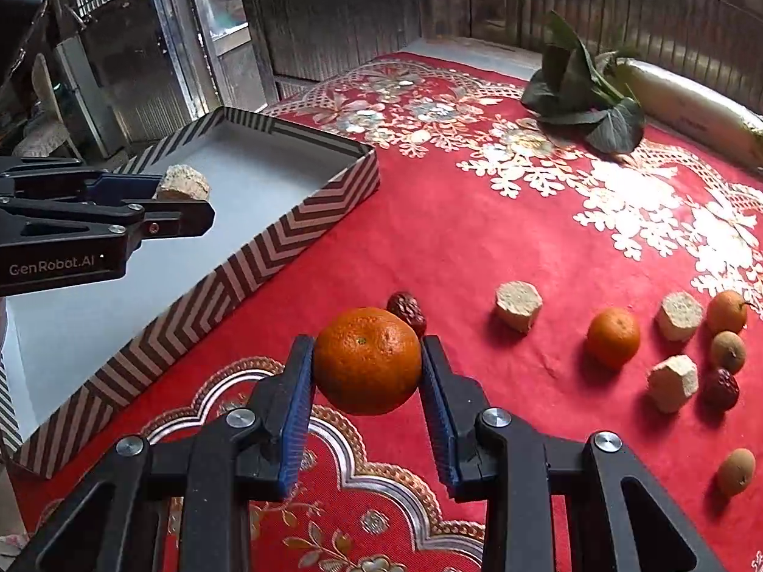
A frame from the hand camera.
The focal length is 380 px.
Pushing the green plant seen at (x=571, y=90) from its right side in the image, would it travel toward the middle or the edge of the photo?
The middle.

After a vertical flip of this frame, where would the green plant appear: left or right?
Right.

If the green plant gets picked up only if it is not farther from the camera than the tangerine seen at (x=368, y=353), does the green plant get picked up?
No.

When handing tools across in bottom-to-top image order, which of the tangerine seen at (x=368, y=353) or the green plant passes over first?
The tangerine.

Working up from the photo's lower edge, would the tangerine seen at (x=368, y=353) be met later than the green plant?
No.

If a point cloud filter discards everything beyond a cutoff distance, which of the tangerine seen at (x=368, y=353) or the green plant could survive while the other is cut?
The tangerine.

